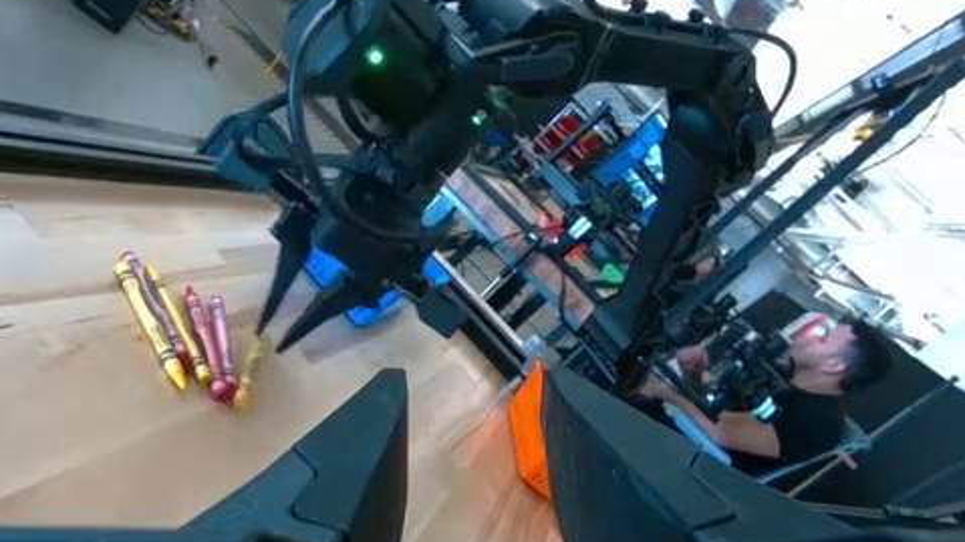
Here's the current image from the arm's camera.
quick one: in the image, would the red crayon at (224, 383) go down or up to get to the yellow crayon at (125, 275)?
Answer: up
camera fixed. does the red crayon at (224, 383) move left or right to get centred horizontally?
Answer: right
From the wrist camera's view, toward which side should the yellow crayon at (125, 275) be moved to get in line with the gripper?
Answer: right
